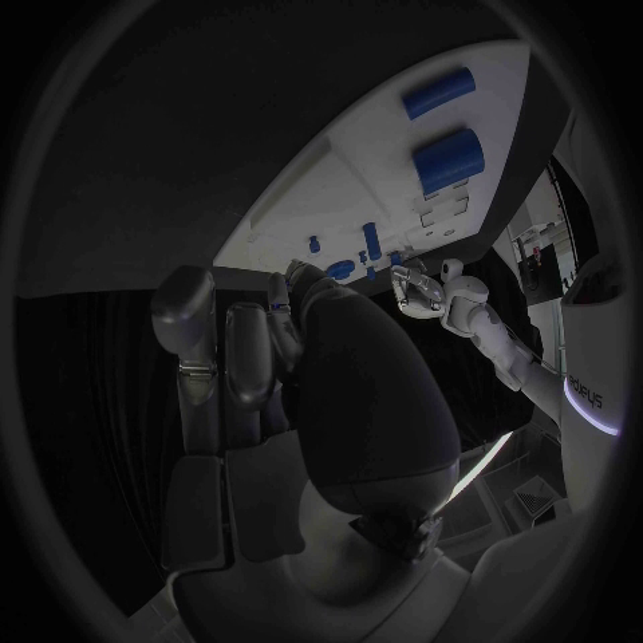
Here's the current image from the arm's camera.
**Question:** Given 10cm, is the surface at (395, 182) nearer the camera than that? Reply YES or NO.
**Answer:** NO

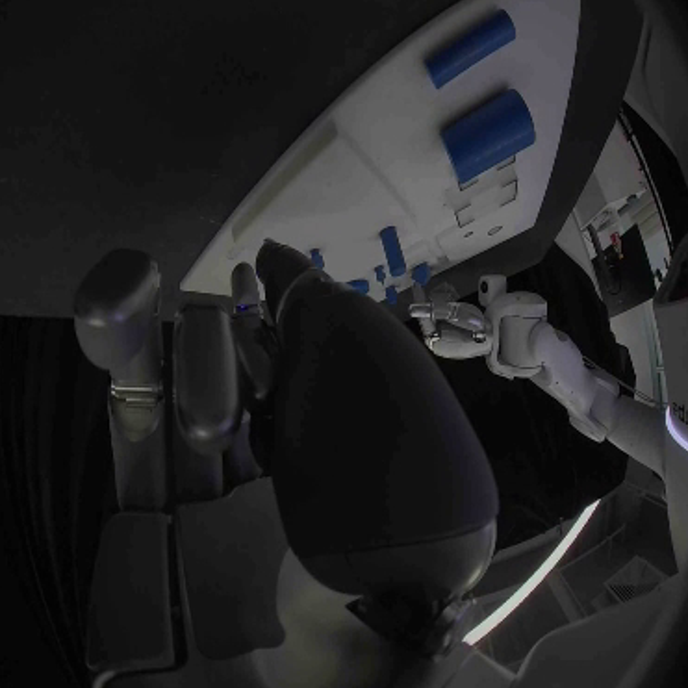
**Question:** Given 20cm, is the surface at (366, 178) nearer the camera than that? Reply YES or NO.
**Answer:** YES

